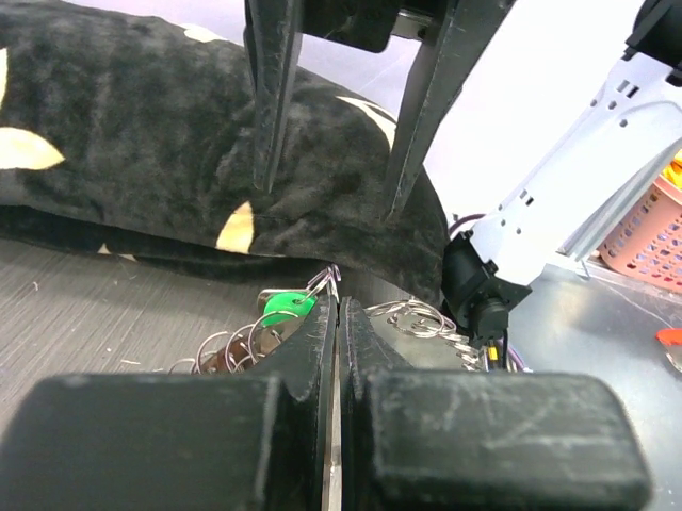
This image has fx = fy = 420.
viewer distance to the spot at pixel <249, 192>	39.5 cm
greater camera distance (the spot at pixel <70, 165>, the spot at pixel <551, 426>)	the spot at pixel <70, 165>
the spot at pixel <177, 341> depth value	41.6 cm
